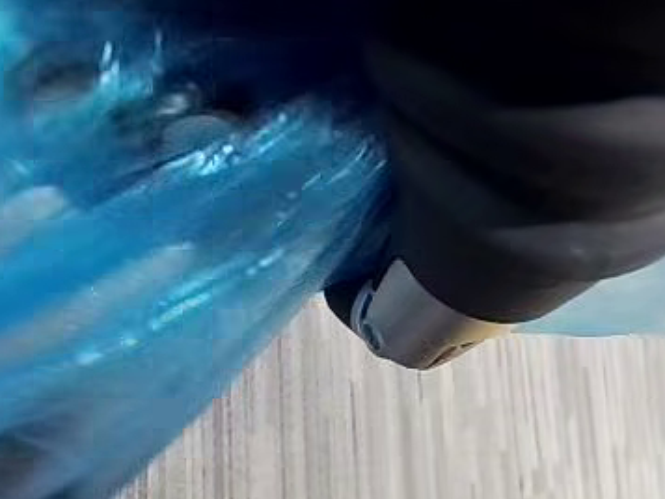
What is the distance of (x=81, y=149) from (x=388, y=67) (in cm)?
4.2

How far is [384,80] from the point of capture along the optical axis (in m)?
0.068

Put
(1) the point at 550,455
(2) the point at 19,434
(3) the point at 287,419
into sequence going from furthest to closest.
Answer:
(1) the point at 550,455, (3) the point at 287,419, (2) the point at 19,434

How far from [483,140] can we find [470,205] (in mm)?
10

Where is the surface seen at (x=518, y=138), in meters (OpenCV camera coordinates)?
(0.020, -0.012, 0.060)

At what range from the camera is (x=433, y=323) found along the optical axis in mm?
88

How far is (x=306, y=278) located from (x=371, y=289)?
0.014 metres

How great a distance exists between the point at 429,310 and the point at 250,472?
756 mm

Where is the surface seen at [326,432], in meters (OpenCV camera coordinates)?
(-0.008, 0.285, 0.866)

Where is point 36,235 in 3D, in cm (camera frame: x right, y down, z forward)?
(-3.9, -0.2, 7.6)

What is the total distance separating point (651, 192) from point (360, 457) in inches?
35.94

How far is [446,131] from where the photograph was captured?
0.215 ft

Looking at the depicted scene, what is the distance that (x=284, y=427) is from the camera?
816 mm

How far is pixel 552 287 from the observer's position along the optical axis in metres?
0.076

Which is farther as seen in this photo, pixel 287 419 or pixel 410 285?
pixel 287 419

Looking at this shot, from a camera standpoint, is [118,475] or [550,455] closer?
[118,475]

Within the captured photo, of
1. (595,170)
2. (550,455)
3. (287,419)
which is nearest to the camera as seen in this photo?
(595,170)

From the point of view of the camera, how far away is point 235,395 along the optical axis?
30.30 inches

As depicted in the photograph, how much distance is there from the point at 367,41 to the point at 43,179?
0.046 metres

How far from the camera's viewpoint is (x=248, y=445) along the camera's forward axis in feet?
2.534

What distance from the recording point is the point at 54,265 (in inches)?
3.00

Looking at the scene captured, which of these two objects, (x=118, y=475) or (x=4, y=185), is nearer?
(x=4, y=185)

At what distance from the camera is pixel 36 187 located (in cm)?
7.6
